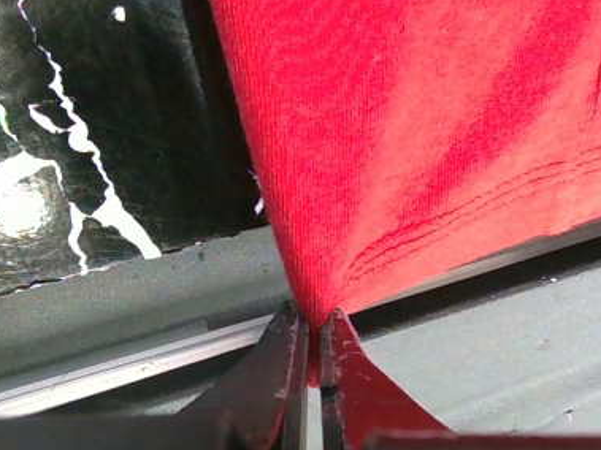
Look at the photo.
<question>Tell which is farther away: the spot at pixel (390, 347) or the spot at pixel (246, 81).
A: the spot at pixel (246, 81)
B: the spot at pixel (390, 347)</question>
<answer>B: the spot at pixel (390, 347)</answer>
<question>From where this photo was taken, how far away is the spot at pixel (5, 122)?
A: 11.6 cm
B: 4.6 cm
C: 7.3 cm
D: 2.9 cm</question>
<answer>A: 11.6 cm</answer>
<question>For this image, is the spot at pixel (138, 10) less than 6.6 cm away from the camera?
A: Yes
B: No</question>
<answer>B: No</answer>
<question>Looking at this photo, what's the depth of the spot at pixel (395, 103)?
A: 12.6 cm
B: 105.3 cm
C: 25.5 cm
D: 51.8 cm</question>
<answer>A: 12.6 cm</answer>
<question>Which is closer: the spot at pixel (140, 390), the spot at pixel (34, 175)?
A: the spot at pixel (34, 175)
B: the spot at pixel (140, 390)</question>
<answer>A: the spot at pixel (34, 175)</answer>
